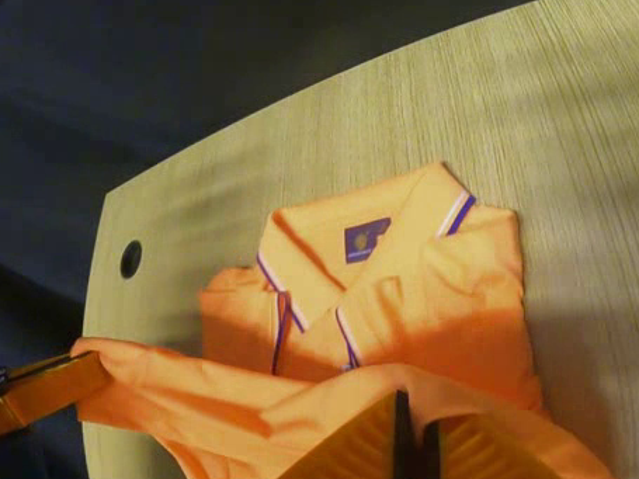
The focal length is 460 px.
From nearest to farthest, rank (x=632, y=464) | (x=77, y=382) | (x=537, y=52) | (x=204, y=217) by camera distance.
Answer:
(x=632, y=464) < (x=77, y=382) < (x=537, y=52) < (x=204, y=217)

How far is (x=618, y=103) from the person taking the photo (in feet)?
0.759

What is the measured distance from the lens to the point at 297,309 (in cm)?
32.6

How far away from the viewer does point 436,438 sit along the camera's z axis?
113 millimetres

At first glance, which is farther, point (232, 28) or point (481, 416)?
point (232, 28)

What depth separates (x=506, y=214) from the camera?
0.255 meters

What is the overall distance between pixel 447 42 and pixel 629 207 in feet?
0.744

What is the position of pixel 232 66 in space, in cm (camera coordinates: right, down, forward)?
(-8.8, -18.0, 39.2)

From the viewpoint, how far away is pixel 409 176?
302 millimetres

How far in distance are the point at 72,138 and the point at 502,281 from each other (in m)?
0.521

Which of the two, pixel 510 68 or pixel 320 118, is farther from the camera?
pixel 320 118

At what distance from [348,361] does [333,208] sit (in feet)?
0.422

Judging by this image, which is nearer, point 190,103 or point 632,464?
point 632,464

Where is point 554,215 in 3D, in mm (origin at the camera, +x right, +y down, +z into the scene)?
(137, -15, 239)

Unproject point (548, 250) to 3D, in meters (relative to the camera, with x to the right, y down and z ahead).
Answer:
(0.130, 0.009, 0.235)

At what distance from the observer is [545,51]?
27.9 centimetres

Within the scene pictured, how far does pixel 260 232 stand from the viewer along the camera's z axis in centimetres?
39.3

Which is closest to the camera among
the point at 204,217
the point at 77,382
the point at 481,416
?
the point at 481,416

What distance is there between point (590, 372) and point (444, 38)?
31.9cm

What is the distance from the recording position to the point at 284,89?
43.2 cm

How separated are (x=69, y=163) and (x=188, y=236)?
0.269 metres

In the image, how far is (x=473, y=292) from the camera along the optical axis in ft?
0.801

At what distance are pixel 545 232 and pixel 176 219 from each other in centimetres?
38.7
